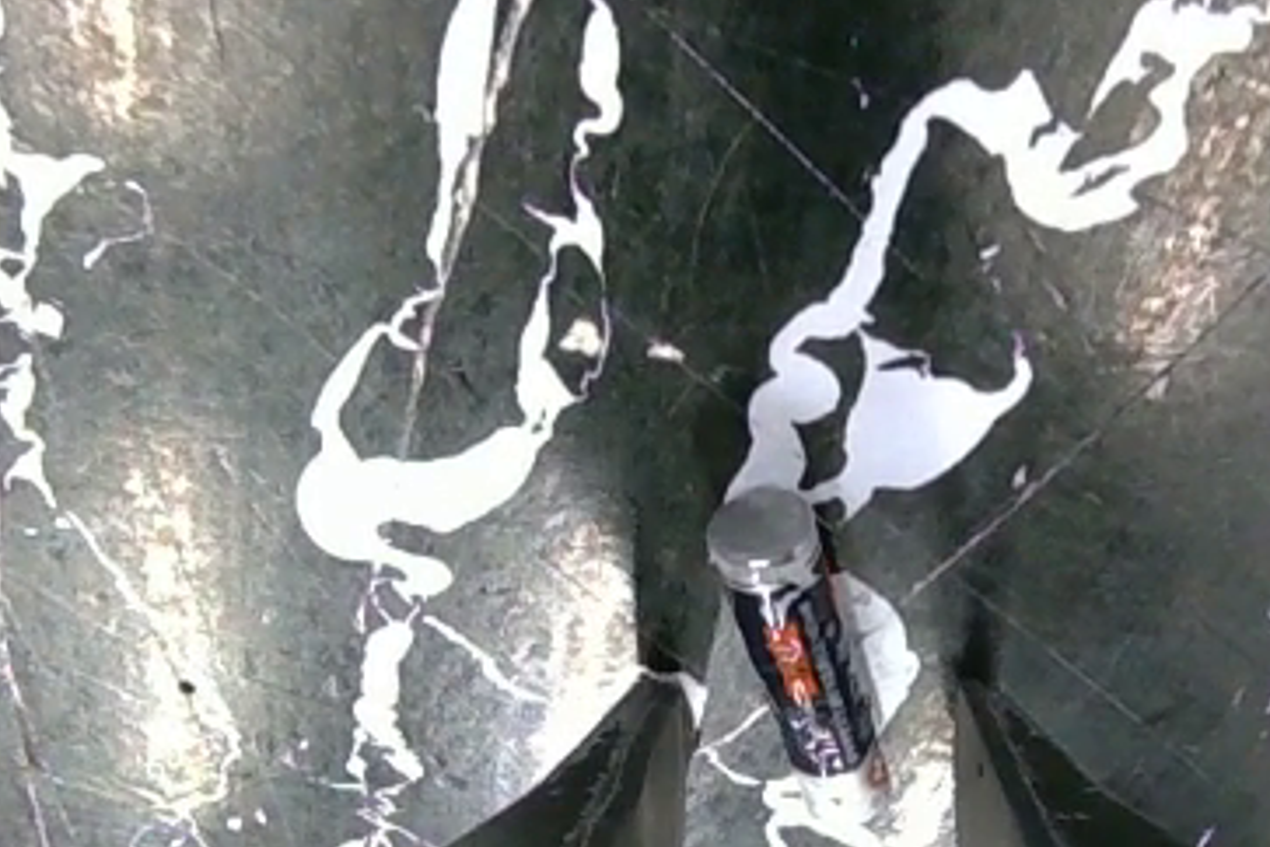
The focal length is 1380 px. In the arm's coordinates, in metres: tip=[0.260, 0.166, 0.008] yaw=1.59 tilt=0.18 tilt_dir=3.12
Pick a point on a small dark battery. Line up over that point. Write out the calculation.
Small dark battery: at (767, 544)
Where the gripper would land: (823, 718)
Error right in the image ≈ -0.004 m
Error up in the image ≈ 0.029 m
Image right, in the arm's axes = (cos(yaw), sin(yaw)) = (cos(1.59), sin(1.59)) = (-0.019, 1.000)
Image up, in the arm's axes = (-sin(yaw), cos(yaw)) = (-1.000, -0.019)
Move = error right × image right + error up × image up = -0.004 × (-0.019, 1.000) + 0.029 × (-1.000, -0.019) = (-0.029, -0.005) m
Target = tip + move = (0.260, 0.166) + (-0.029, -0.005) = (0.231, 0.161) m
Length of the move = √((-0.029)² + (-0.005)²) = 0.029 m
Lined up before moving (within 0.02 m)? 0.029 ≥ 0.02, so no
